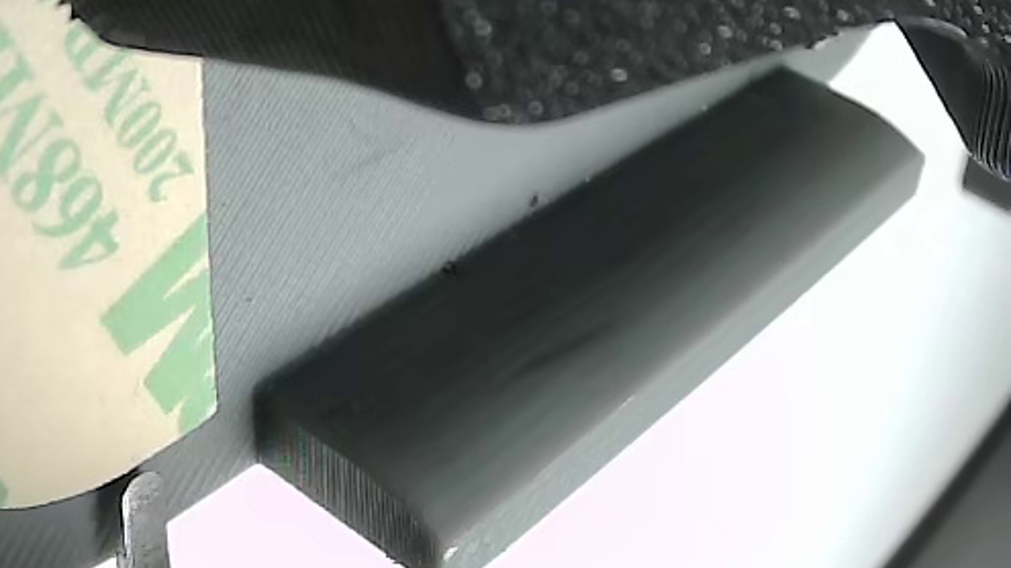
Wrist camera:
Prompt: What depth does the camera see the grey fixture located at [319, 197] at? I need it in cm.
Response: 10.7 cm

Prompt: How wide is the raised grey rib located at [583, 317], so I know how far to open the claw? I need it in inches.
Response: 0.9 in

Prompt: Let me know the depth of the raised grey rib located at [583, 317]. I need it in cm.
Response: 12.3 cm

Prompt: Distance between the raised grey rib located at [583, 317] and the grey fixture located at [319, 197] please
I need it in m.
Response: 0.029 m

